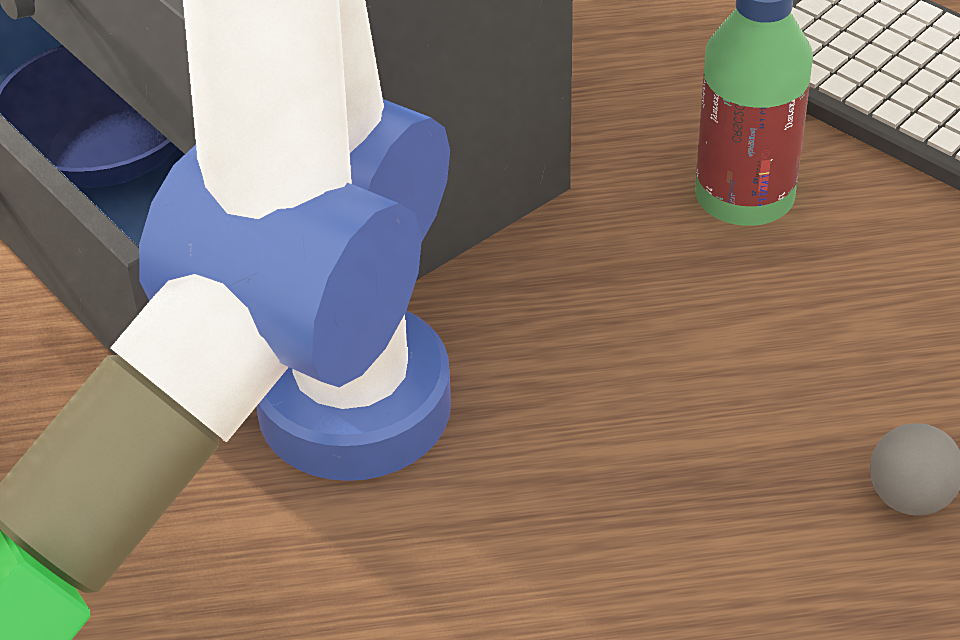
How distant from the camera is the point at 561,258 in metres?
1.090

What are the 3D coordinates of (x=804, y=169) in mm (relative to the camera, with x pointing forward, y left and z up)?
(1137, -190, 88)

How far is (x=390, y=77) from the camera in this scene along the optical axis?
3.184 feet

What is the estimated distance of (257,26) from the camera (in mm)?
718

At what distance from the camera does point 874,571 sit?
936mm

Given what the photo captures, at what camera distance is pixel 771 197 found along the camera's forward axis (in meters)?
1.092

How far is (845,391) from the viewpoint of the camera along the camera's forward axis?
1016 millimetres

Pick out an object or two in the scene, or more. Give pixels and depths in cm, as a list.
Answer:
- ball [916, 469]: 92.8 cm

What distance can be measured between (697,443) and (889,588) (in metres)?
0.125

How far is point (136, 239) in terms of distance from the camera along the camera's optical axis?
1.093 metres

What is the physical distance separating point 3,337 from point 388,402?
23.3 centimetres

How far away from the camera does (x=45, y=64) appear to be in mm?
1153

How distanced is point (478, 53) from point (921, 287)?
27.9 cm

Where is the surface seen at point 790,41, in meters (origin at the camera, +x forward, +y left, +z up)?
(1.029, -0.165, 0.148)

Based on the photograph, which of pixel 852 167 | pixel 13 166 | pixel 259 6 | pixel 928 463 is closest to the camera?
pixel 259 6

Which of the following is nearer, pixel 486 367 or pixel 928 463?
pixel 928 463

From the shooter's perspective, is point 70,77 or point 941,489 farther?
point 70,77

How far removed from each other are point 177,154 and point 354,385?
253 mm
